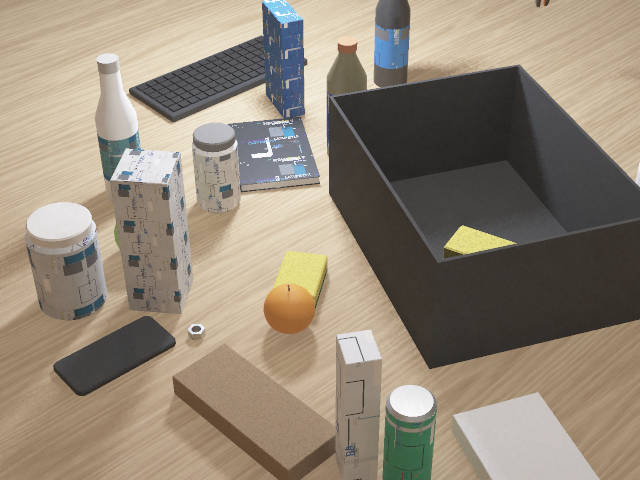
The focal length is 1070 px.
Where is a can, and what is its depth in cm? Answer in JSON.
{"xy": [409, 433], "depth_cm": 109.6}
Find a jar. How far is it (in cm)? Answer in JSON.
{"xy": [65, 261], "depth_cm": 134.0}
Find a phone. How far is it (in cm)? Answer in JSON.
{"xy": [113, 355], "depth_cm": 134.1}
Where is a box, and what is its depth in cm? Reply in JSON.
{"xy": [357, 405], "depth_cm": 110.2}
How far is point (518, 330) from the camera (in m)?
1.339
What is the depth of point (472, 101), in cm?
160.7
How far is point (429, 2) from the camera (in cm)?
216.1
